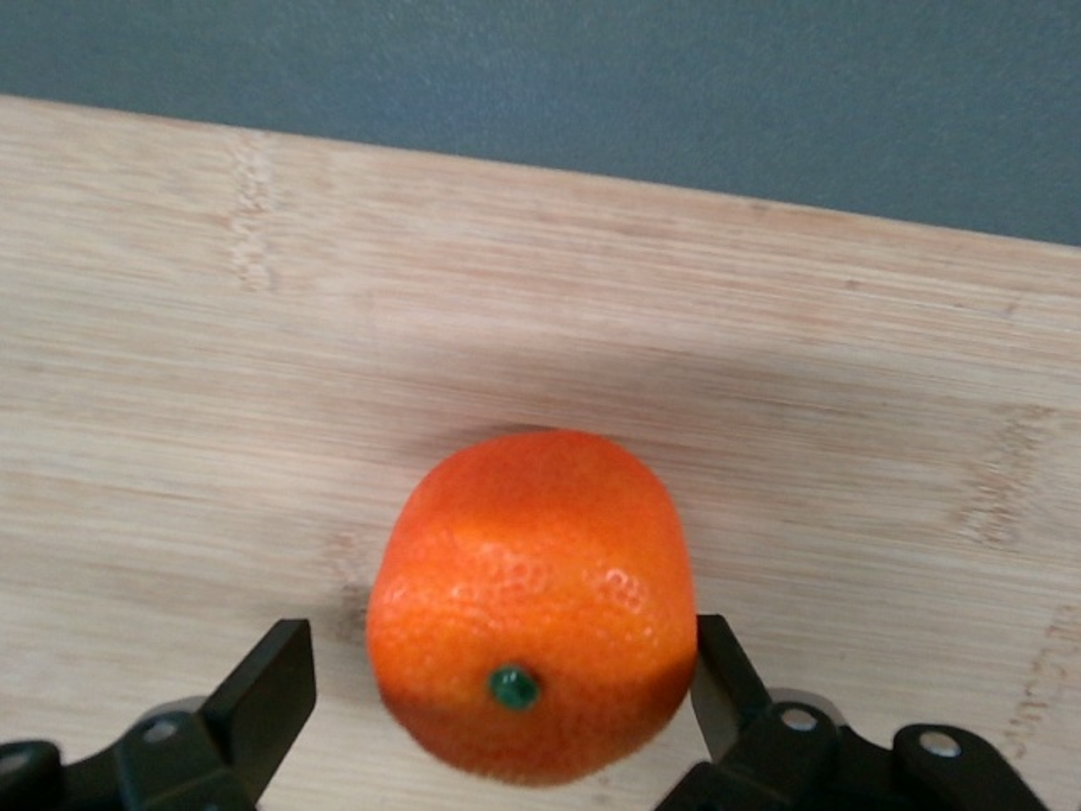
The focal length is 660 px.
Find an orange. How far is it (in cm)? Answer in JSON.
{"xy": [531, 607], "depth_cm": 11.1}
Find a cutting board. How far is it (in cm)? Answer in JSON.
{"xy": [257, 325], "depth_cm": 15.4}
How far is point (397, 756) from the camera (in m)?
0.19
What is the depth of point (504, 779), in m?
0.12
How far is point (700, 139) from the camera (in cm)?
14.9
